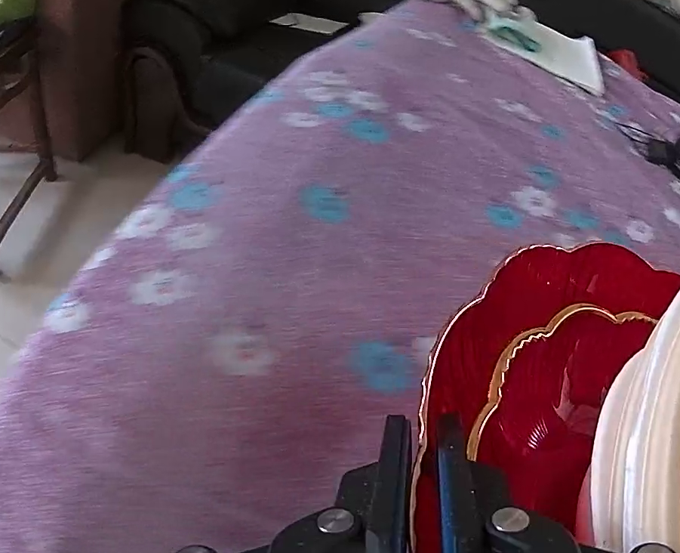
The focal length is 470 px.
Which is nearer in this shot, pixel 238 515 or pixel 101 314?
pixel 238 515

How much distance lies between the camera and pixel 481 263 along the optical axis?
23.5 centimetres

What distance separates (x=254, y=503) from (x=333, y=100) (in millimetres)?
240

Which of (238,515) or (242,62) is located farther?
(242,62)

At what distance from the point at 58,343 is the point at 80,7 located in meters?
1.14

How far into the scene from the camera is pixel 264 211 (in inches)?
8.42

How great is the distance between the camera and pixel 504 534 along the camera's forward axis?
0.216ft

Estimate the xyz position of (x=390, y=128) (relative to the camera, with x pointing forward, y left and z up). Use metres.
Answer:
(0.284, -0.030, 0.094)

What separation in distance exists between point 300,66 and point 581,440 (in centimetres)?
30.3

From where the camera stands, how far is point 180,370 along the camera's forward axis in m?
0.16

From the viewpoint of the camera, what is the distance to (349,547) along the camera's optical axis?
0.07 meters

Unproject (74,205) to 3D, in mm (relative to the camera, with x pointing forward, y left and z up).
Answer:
(1168, 772, 210)

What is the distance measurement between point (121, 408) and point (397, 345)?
0.11 m

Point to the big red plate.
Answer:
(475, 342)

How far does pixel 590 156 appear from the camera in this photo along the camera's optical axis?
0.36 m

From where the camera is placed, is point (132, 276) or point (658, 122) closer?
point (132, 276)

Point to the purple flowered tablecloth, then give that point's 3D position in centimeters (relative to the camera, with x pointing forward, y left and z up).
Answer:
[219,282], at (18.4, 4.9, -0.2)

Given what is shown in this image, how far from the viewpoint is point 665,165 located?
0.41 metres

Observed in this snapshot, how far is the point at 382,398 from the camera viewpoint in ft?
0.56
